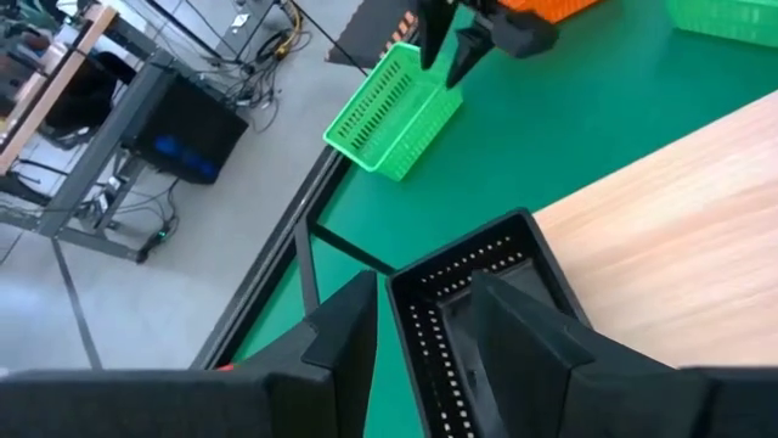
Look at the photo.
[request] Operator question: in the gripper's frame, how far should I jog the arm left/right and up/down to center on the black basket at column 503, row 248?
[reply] right by 7.0 centimeters, down by 5.9 centimeters
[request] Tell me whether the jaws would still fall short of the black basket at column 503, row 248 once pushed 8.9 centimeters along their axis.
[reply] yep
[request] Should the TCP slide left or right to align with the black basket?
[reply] right
